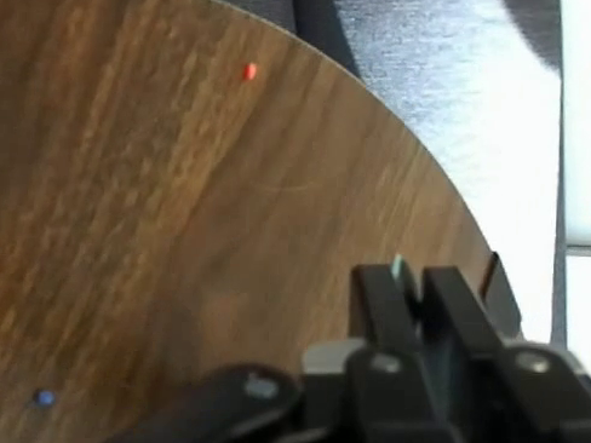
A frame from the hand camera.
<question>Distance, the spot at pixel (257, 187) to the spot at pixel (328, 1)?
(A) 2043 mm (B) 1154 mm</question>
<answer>B</answer>
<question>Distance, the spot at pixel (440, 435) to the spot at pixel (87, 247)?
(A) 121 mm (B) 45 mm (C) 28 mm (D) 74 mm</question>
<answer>A</answer>
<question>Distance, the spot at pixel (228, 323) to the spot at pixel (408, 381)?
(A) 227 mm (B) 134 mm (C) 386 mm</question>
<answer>B</answer>
